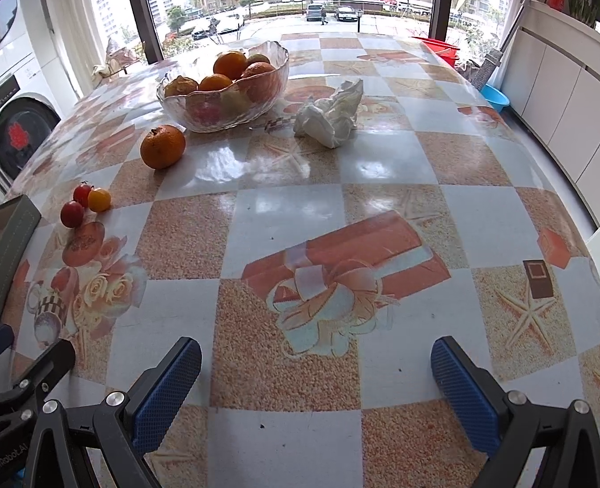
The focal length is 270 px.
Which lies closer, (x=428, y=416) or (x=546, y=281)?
(x=428, y=416)

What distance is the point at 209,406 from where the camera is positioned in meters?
0.100

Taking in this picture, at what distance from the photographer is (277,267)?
5.38 inches

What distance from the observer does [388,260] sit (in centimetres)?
13.3

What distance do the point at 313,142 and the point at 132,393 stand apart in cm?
18.8

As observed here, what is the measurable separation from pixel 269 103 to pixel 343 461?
24.2 centimetres

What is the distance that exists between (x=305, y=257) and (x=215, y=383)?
0.075 m

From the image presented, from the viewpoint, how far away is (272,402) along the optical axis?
0.100 m

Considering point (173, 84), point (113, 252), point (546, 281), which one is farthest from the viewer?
point (173, 84)

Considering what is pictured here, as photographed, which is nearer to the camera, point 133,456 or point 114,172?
point 133,456

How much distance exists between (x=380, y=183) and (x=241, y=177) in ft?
0.298

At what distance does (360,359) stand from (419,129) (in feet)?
0.606

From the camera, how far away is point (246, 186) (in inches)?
6.80

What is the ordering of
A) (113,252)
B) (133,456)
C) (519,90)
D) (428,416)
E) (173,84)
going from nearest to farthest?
(133,456) → (428,416) → (113,252) → (173,84) → (519,90)

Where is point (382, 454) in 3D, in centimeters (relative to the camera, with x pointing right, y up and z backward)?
(3.2, -8.5, -8.3)

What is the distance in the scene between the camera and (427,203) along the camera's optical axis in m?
0.152

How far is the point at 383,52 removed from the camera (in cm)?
32.2

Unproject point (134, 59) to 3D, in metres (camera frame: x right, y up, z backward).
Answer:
(-0.929, 1.033, -1.052)

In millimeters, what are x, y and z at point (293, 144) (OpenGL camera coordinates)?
(-5, 74, -195)

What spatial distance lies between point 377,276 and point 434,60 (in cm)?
37.8

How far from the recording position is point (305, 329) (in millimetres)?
118

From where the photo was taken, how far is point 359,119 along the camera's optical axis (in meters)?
0.208
